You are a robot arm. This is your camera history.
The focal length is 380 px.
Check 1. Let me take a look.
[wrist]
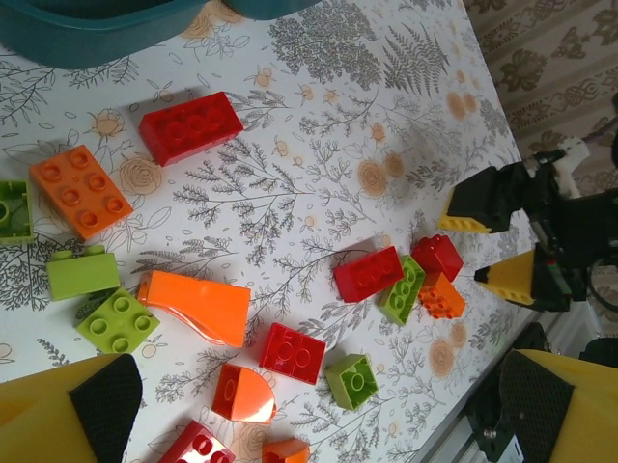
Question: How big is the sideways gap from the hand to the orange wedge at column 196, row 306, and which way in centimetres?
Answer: Left by 7 cm.

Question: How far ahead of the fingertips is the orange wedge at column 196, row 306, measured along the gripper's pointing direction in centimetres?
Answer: 11 cm.

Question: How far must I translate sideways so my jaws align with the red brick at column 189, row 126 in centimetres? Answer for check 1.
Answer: Left by 9 cm.

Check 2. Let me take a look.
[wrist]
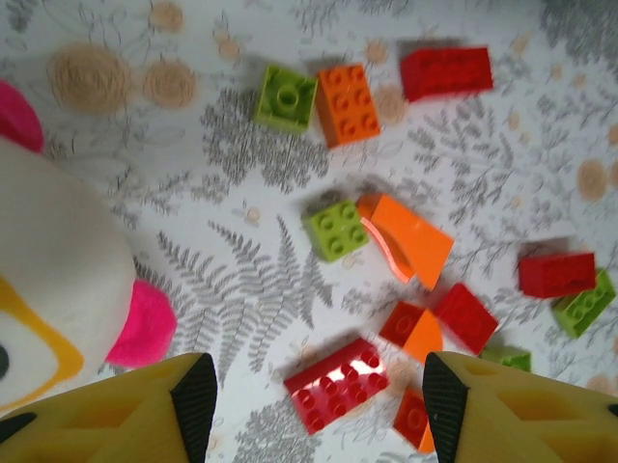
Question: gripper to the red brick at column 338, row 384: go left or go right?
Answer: Right.

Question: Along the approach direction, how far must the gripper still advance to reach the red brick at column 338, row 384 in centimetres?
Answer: 10 cm.

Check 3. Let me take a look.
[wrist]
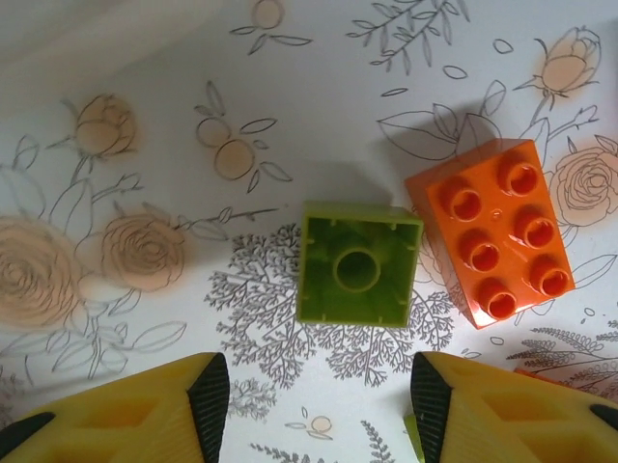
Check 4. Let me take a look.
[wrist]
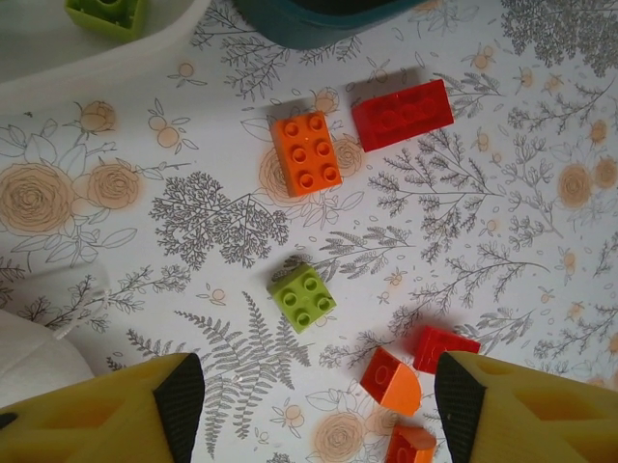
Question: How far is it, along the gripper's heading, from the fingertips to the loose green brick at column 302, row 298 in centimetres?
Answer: 13 cm.

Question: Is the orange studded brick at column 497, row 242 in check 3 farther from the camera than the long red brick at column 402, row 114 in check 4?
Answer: No.

